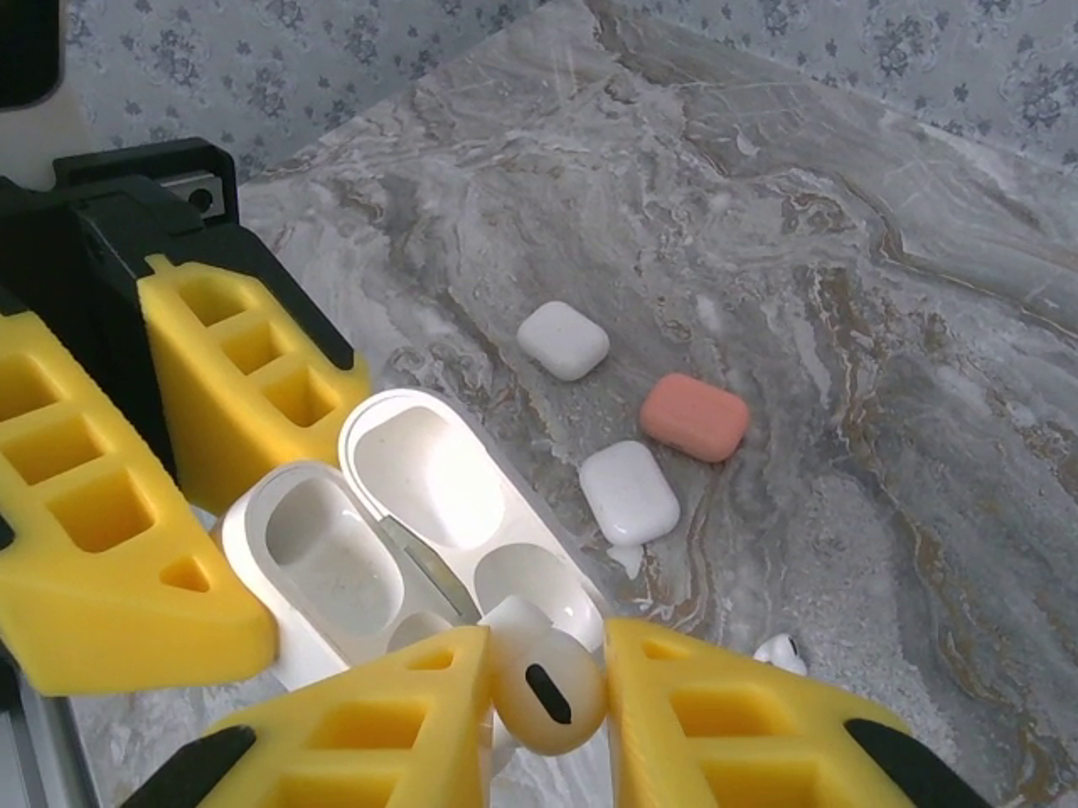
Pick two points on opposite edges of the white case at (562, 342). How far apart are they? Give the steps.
Real span ~ 4.3 cm
Opposite edges: (543, 365), (584, 316)
Apparent span = sqrt((584 - 543)**2 + (365 - 316)**2) = 64 px
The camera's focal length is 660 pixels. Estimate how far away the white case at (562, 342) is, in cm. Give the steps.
Depth = focal length * real span / apparent span = 660 * 4.3 / 64 = 44.3 cm
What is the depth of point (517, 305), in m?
0.48
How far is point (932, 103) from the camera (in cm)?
52.0
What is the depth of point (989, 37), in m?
0.46
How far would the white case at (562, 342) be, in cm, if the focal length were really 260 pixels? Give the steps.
Depth = focal length * real span / apparent span = 260 * 4.3 / 64 = 17.5 cm
